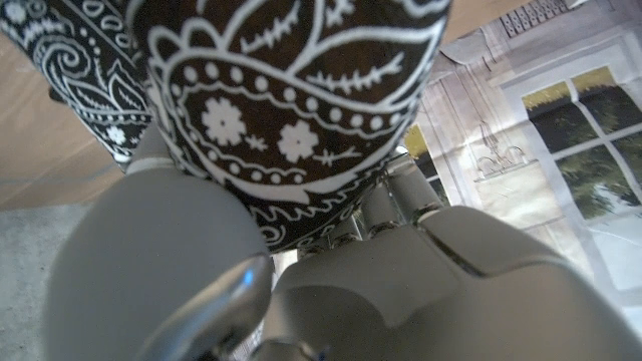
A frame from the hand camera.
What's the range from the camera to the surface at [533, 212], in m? Depth: 0.435 metres.
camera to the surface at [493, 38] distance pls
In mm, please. It's about 488 millimetres away.
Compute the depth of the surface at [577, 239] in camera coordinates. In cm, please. The depth is 41.0 centimetres.
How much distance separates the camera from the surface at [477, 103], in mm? Maybe 481 millimetres.
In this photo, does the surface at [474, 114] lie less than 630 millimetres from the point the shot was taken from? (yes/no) Yes
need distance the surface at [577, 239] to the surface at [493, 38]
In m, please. Straight line: 0.405 metres.
